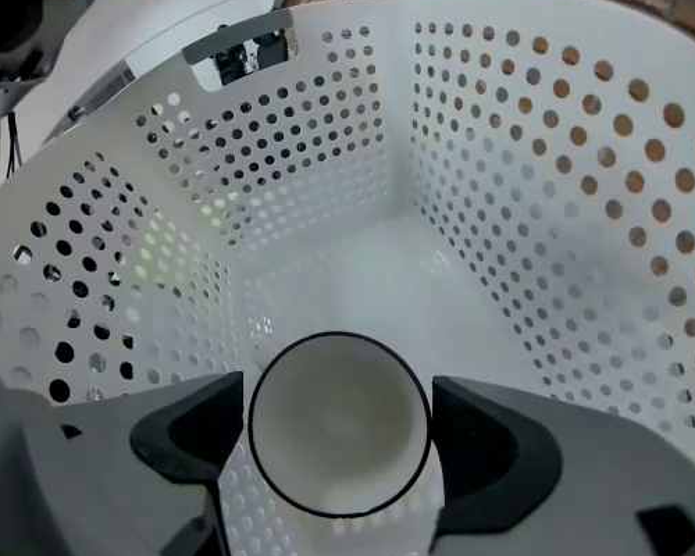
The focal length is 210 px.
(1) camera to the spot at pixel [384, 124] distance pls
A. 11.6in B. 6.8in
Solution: B. 6.8in
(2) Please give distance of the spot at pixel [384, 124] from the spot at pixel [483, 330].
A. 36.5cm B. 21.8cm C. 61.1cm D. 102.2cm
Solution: B. 21.8cm
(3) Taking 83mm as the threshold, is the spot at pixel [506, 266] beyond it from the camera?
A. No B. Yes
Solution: B. Yes
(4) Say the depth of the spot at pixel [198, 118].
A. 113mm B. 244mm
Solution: A. 113mm
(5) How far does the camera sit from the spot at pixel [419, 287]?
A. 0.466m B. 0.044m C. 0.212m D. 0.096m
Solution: C. 0.212m
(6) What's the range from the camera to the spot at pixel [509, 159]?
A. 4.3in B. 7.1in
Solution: A. 4.3in
